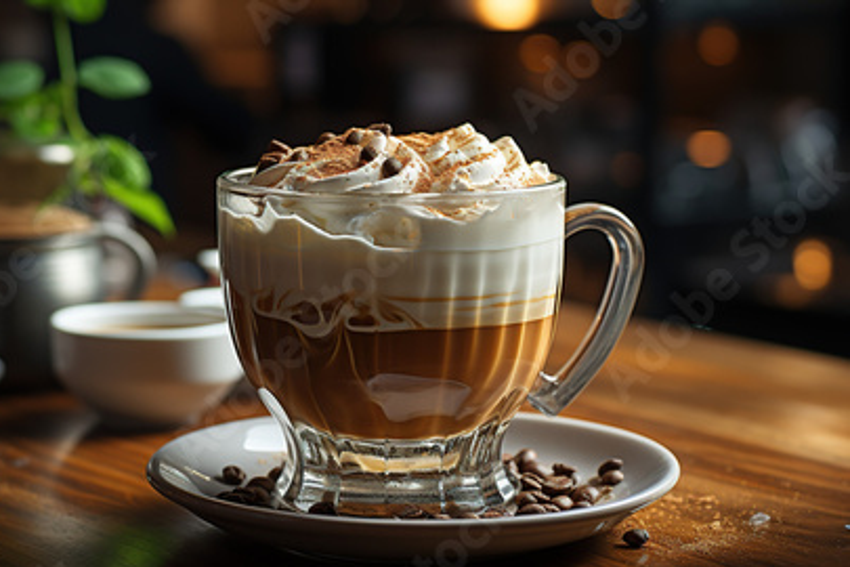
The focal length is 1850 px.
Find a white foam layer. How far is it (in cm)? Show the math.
Position in the image: (397, 259)
Opposite edges: (225, 263), (561, 259)
Apparent span = √((561 − 225)² + (263 − 259)²) = 336 px
Actual span ≈ 9.5 cm
Distance from the camera = focal length × actual span / apparent span = 1850 × 9.5 / 336 = 52.3 cm
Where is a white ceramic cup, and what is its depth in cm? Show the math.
Position in the image: (145, 360)
Opposite edges: (53, 351), (242, 372)
Apparent span = √((242 − 53)² + (372 − 351)²) = 190 px
Actual span ≈ 6.9 cm
Distance from the camera = focal length × actual span / apparent span = 1850 × 6.9 / 190 = 67.2 cm
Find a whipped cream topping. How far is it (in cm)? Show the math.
Position in the image: (399, 162)
Opposite edges: (257, 169), (542, 162)
Apparent span = √((542 − 257)² + (169 − 162)²) = 285 px
Actual span ≈ 8.4 cm
Distance from the camera = focal length × actual span / apparent span = 1850 × 8.4 / 285 = 54.5 cm
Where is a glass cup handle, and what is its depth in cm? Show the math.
Position in the image: (605, 313)
Opposite edges: (555, 414), (622, 215)
Apparent span = √((622 − 555)² + (414 − 215)²) = 210 px
Actual span ≈ 6.4 cm
Distance from the camera = focal length × actual span / apparent span = 1850 × 6.4 / 210 = 56.4 cm
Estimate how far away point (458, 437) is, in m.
0.550
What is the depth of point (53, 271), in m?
0.746
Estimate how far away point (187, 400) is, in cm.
67.0
